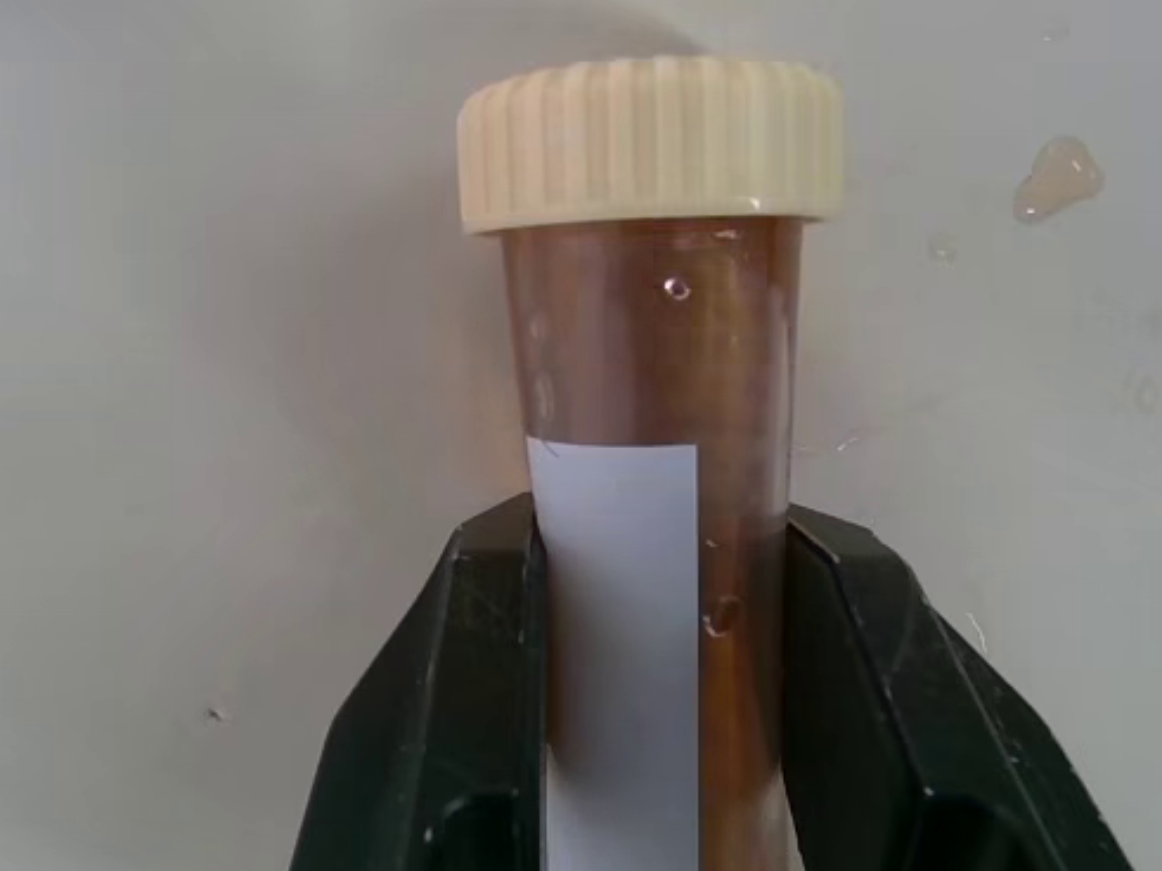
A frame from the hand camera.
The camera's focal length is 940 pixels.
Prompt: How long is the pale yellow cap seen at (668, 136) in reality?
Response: 31 mm

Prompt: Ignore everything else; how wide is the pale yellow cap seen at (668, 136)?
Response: 11 mm

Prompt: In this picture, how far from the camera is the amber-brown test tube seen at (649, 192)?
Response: 68 mm

